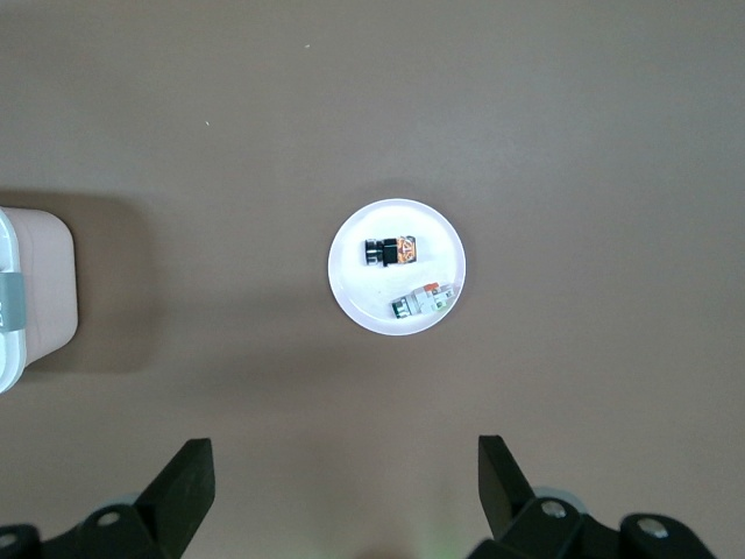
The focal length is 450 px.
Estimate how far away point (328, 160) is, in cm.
61.0
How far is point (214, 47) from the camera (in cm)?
59.3
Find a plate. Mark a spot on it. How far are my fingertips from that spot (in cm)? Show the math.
Where the fingertips would meet: at (345, 445), depth ≈ 16.4 cm
Plate: at (366, 290), depth ≈ 62.9 cm
Ahead = object depth - fingertip depth = 62.9 - 16.4 = 46.5 cm
Right of the fingertips ≈ -0.2 cm
Down from the fingertips ≈ -4.7 cm
Total distance = √(ahead² + right² + down²) = √(46.5² + (-0.2)² + (-4.7)²) = 46.7 cm
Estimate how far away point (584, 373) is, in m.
0.643
